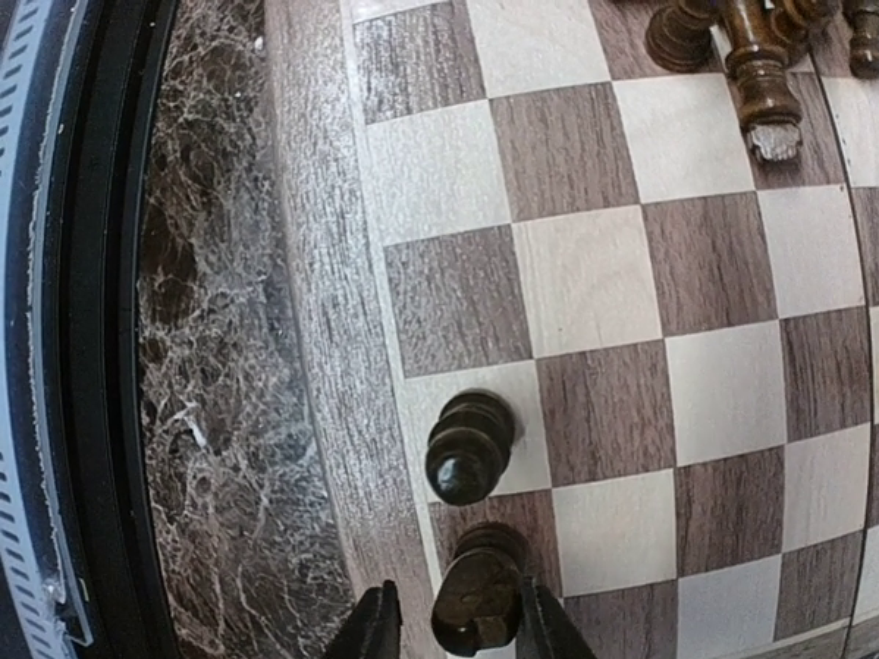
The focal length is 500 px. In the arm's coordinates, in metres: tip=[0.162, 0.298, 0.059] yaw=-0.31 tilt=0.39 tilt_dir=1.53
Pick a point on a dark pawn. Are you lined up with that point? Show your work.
Dark pawn: pixel (471, 439)
Going straight down, the gripper lands at: (457, 608)
Error right in the image ~ 0.003 m
Error up in the image ~ 0.040 m
Image right, in the arm's axes = (cos(yaw), sin(yaw)) = (cos(-0.31), sin(-0.31)) = (0.952, -0.305)
Image up, in the arm's axes = (-sin(yaw), cos(yaw)) = (0.305, 0.952)
Move = error right * image right + error up * image up = 0.003 * (0.952, -0.305) + 0.040 * (0.305, 0.952) = (0.015, 0.037) m
Goal = tip + move = (0.162, 0.298) + (0.015, 0.037) = (0.177, 0.335) m
Length of the move = sqrt(0.015**2 + 0.037**2) = 0.040 m
Lined up (within 0.02 m)? 0.040 >= 0.02, so no
